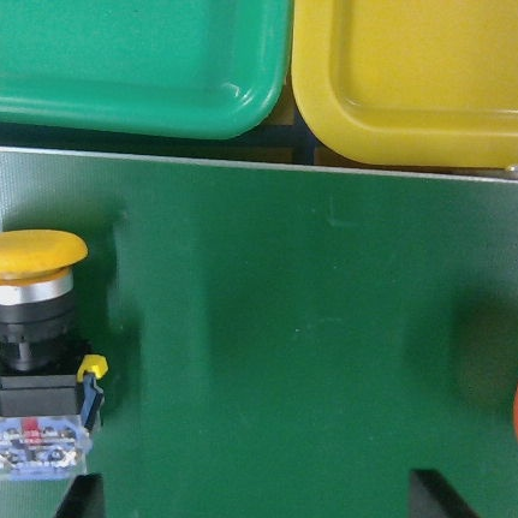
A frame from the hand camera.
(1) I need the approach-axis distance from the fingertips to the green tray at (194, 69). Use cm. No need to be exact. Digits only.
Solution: 9
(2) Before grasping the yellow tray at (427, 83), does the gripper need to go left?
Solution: nope
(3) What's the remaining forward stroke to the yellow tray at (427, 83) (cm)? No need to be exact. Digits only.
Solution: 10
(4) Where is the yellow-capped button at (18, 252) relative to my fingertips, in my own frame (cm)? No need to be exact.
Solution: left 7, up 7, forward 1
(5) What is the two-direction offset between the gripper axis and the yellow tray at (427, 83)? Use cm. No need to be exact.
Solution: right 8, up 14
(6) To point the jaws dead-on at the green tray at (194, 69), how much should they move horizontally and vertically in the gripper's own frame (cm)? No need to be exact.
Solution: left 2, up 14
